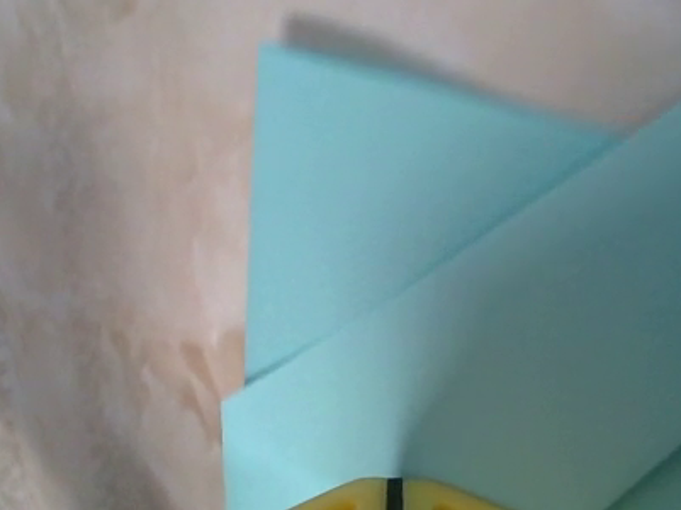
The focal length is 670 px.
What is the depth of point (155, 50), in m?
0.123
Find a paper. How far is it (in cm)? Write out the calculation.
Pixel: (535, 371)
Edges: (475, 239), (640, 476)
Apparent size = √((640 - 475)² + (476 - 239)²) = 289 px
True size ≈ 3.1 cm
Distance from the camera = focal length · true size / apparent size = 670 · 3.1 / 289 = 7.2 cm
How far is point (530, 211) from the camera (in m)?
0.072
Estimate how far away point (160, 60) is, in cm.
12.2
